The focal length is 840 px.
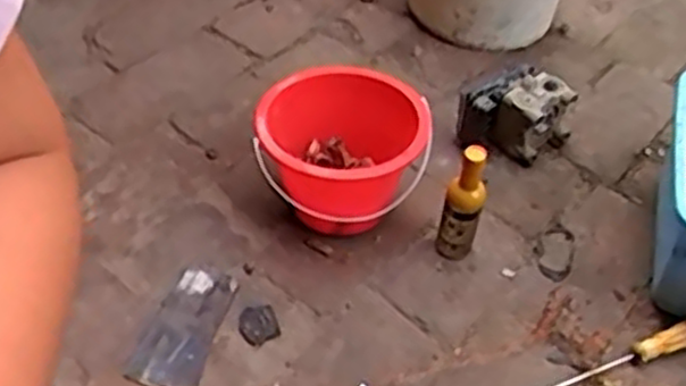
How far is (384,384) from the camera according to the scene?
828 mm

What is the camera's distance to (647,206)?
0.995m

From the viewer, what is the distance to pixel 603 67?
1211 millimetres

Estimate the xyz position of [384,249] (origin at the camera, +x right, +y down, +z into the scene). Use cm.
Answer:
(4.8, 6.5, 97.4)

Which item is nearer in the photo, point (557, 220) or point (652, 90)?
point (557, 220)

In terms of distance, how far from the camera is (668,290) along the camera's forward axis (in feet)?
2.834

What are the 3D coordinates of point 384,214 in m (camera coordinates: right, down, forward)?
(0.050, 0.025, 0.997)

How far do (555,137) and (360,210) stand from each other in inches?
12.02

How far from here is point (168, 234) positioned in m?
0.989

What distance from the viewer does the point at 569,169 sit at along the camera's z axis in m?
1.069

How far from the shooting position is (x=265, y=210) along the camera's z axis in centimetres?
101.7

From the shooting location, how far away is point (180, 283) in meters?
0.929

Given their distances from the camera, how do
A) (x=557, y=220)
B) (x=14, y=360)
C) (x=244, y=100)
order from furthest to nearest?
(x=244, y=100) > (x=557, y=220) > (x=14, y=360)

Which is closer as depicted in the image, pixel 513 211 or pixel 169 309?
pixel 169 309

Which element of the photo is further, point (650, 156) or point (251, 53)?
point (251, 53)

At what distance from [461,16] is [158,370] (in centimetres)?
67.9

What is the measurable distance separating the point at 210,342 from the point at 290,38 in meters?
0.555

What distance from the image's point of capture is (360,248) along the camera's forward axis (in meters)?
0.981

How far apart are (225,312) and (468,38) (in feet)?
1.956

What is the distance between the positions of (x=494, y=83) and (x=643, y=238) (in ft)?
0.886

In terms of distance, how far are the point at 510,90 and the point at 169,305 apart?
1.632 ft

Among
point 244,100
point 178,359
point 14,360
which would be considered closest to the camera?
point 14,360

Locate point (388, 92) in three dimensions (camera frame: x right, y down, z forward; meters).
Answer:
(0.055, -0.120, 0.992)
